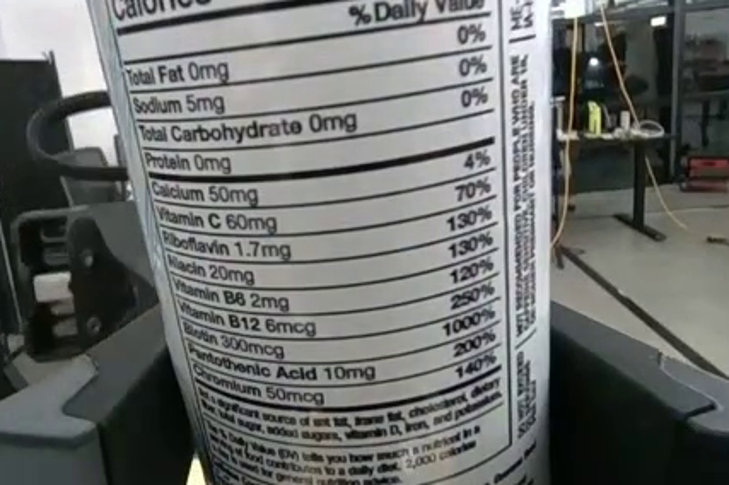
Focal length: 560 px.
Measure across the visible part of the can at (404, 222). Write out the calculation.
True span ≈ 5.2 cm
Edges: (142, 222), (547, 222)
Span in the image = 547 - 142 = 405 px
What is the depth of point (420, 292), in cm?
6.2
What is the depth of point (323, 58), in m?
0.054
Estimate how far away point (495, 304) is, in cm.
6.7
